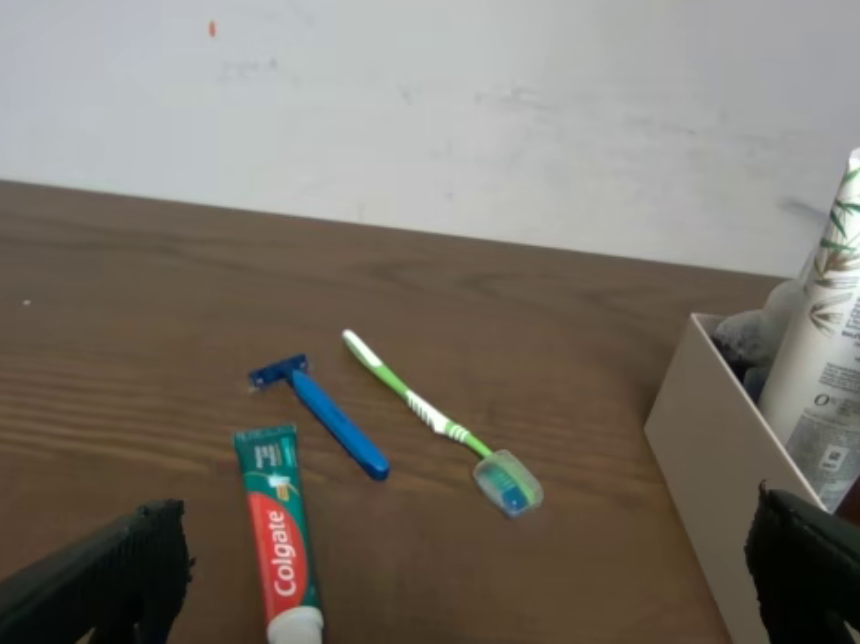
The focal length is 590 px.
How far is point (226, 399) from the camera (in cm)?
36.0
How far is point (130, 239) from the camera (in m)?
0.514
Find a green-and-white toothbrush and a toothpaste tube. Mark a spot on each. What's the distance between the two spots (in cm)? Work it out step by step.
Green-and-white toothbrush: at (502, 477), depth ≈ 32.0 cm
Toothpaste tube: at (264, 446), depth ≈ 31.9 cm
Difference across the image ≈ 13.0 cm
Depth difference = 32.0 − 31.9 = 0.1 cm
Total distance = √(difference across the image² + depth difference²) = √(13.0² + 0.1²) = 13.0 cm
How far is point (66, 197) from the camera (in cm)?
56.6
